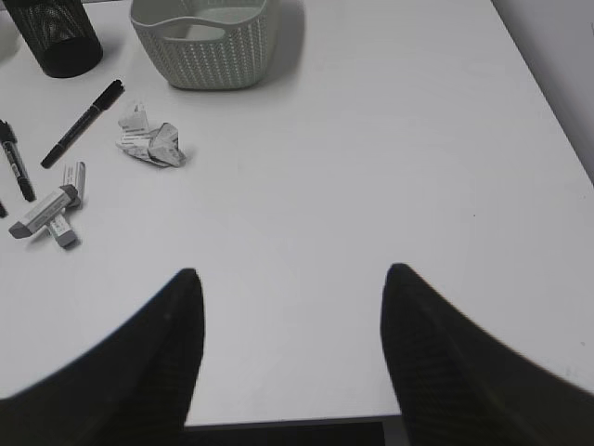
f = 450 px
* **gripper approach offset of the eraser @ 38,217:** 28 centimeters.
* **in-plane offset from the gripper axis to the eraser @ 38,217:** 22 centimeters to the left / 11 centimeters down.
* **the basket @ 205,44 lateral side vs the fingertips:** Left.
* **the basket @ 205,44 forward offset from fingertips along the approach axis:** 40 centimeters.
